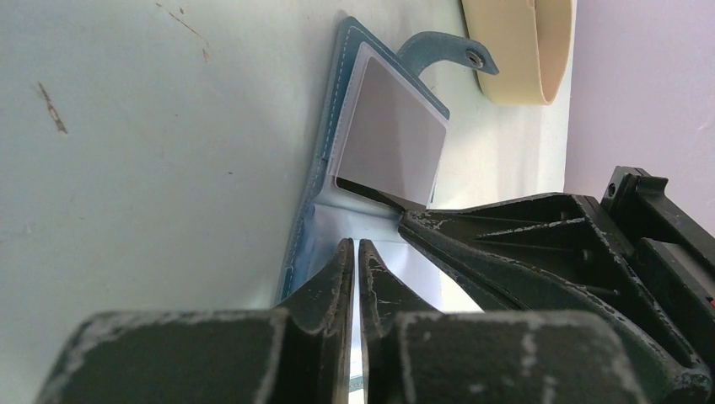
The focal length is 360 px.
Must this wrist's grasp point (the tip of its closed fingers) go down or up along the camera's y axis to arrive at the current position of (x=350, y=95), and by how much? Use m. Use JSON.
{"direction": "up", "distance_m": 0.061}

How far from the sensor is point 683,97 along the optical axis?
1.719 feet

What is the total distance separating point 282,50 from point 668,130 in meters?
0.657

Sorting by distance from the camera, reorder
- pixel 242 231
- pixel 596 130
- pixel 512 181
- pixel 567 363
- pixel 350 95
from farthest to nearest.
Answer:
pixel 596 130 → pixel 512 181 → pixel 350 95 → pixel 242 231 → pixel 567 363

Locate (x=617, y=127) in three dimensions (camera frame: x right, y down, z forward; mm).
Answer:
(420, -124, 585)

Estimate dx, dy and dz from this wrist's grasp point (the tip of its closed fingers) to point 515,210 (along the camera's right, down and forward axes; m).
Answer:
(0.076, -0.014, 0.023)

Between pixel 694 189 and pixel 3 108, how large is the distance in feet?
2.488

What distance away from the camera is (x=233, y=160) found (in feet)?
0.375

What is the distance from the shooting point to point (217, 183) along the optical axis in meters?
0.111

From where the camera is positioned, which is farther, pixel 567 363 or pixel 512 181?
pixel 512 181

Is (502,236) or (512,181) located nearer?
(502,236)

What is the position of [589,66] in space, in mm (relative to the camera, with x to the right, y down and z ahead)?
(371, -220, 578)

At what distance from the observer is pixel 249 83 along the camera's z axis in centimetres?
11.5

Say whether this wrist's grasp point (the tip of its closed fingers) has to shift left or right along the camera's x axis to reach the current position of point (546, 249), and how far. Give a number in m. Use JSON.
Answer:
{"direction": "right", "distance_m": 0.081}

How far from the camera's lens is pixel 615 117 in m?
0.582

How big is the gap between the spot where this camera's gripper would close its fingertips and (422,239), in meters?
0.038

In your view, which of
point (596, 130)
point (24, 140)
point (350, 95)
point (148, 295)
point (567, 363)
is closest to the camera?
point (567, 363)

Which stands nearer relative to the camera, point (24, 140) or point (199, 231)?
point (24, 140)

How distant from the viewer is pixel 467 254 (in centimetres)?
15.1

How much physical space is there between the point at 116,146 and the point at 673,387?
0.147 metres

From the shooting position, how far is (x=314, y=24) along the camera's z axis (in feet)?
0.437

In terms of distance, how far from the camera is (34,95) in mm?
76

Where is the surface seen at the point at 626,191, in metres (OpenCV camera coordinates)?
(0.109, -0.005, 0.146)

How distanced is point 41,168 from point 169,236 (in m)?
0.033

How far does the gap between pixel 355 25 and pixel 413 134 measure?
0.197ft

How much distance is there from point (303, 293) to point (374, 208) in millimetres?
84

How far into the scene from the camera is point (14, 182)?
0.246 ft
